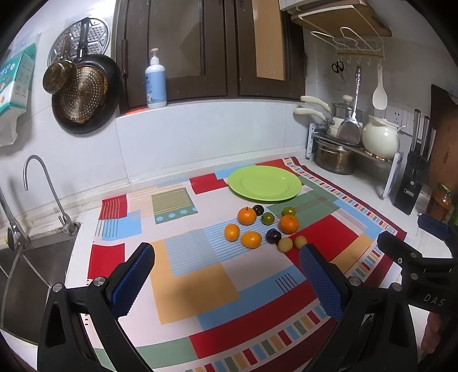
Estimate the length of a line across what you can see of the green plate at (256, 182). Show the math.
Actual size: about 21.8 cm
Edges: (228, 181), (301, 185)
Size in pixels = sqrt((301 - 228)^2 + (185 - 181)^2) = 73 px
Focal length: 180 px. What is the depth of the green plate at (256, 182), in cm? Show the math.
Depth = focal length * actual size / size in pixels = 180 * 21.8 / 73 = 53.8 cm
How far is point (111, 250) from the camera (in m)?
0.301
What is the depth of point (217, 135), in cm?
53.8
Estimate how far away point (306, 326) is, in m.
0.177
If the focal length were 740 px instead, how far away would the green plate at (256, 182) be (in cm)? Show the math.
Depth = focal length * actual size / size in pixels = 740 * 21.8 / 73 = 221.0 cm
